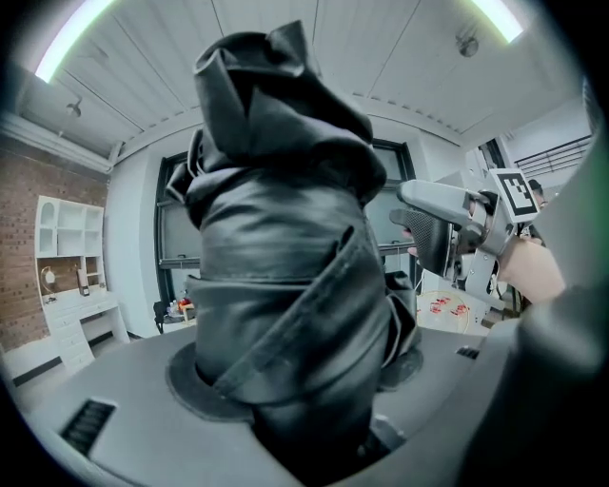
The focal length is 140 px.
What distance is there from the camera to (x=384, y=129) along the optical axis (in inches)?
56.15

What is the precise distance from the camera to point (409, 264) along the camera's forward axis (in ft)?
5.787

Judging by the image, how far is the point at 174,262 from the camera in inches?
56.32

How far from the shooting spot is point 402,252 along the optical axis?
5.147 feet

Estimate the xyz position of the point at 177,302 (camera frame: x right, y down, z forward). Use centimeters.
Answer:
(-162.5, 76.8, 143.1)

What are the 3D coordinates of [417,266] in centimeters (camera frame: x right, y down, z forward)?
(154.2, 31.5, 164.3)

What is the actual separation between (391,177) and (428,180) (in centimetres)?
50.9

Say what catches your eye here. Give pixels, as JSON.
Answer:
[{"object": "bunched black fabric", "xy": [286, 267]}]

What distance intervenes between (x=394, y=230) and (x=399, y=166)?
1.042 metres

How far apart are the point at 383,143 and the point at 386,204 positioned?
37.50 inches

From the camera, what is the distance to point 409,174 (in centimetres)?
165.8

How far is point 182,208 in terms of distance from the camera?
147.9 centimetres

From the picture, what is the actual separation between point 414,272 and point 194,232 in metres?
2.902

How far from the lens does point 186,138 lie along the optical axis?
126.6 centimetres

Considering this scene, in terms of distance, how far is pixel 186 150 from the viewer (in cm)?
146.3
